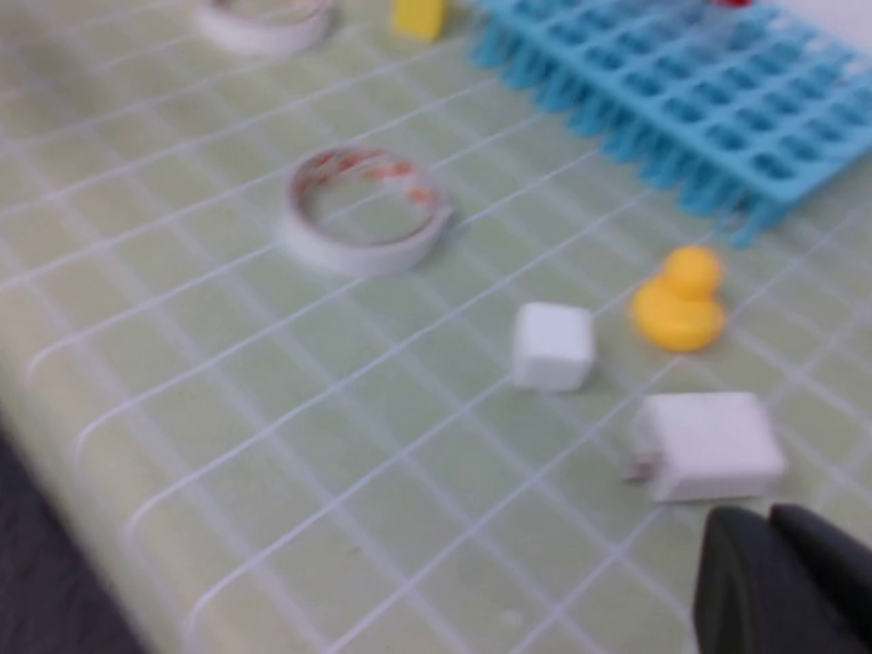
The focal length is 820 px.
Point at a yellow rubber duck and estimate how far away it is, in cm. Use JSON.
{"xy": [680, 301], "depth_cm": 44.6}
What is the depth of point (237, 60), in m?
0.566
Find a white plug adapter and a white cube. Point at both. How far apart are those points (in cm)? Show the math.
White plug adapter: pixel (709, 447), depth ≈ 37.8 cm
White cube: pixel (555, 348), depth ≈ 40.6 cm
Gap in the image plane ≈ 7.9 cm
Depth gap = 40.6 - 37.8 = 2.8 cm
Distance = √(gap in the image plane² + depth gap²) = √(7.9² + 2.8²) = 8.4 cm
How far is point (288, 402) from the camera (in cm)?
39.4
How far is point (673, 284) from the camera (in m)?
0.446
